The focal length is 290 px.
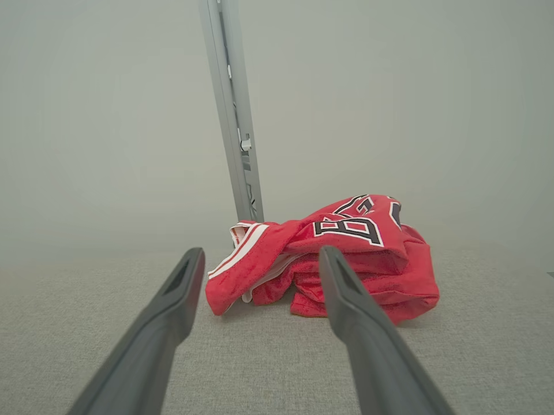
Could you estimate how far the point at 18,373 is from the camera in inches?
9.81

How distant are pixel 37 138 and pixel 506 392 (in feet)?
3.016

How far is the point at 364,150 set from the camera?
0.661 m

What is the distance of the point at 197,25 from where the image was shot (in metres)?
0.562

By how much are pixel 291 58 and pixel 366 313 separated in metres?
0.608

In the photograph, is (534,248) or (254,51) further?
(534,248)

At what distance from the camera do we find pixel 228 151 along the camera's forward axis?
66.7 cm

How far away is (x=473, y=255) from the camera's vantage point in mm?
370

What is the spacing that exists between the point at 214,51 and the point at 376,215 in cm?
50.2

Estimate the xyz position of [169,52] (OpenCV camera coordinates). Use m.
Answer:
(-0.224, -0.325, 0.581)

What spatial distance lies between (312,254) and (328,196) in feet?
1.446

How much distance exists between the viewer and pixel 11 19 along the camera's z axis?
0.546 m

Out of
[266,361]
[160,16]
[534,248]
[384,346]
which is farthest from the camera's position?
[534,248]

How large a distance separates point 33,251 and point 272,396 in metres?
0.901

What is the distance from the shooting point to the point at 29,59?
1.899 ft

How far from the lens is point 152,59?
0.586 metres

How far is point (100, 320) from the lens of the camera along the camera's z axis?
31.0 centimetres

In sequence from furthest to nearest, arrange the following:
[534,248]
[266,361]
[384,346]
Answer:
1. [534,248]
2. [266,361]
3. [384,346]

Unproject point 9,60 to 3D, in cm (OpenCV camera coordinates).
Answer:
(-59.8, -33.2, 57.8)

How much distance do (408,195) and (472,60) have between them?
30.0cm

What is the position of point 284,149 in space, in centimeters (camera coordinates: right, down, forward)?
(1.6, -13.3, 66.4)

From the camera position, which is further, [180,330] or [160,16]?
[160,16]
